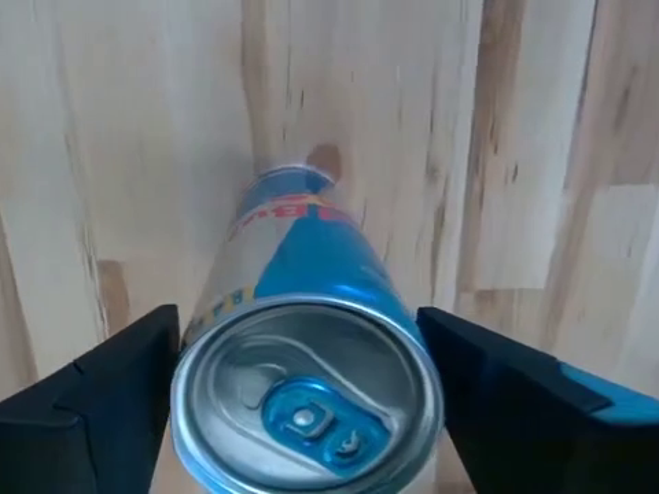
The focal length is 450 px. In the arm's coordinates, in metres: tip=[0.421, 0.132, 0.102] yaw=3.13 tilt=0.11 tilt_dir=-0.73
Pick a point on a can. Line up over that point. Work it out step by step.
Can: pixel (308, 412)
Spot straight below the gripper: (309, 325)
Gap right in the picture: about -0.001 m
Gap up in the picture: about -0.004 m
Picture right, in the arm's axes = (cos(yaw), sin(yaw)) = (cos(3.13), sin(3.13)) = (-1.000, 0.012)
Picture up, in the arm's axes = (-sin(yaw), cos(yaw)) = (-0.012, -1.000)
Move = gap right * picture right + gap up * picture up = -0.001 * (-1.000, 0.012) + (-0.004) * (-0.012, -1.000) = (0.001, 0.004) m
Target = tip + move = (0.421, 0.132) + (0.001, 0.004) = (0.422, 0.136) m
Distance to move = sqrt(0.001^2 + 0.004^2) = 0.004 m
Lined up before moving (within 0.02 m)? 0.004 < 0.02, so yes
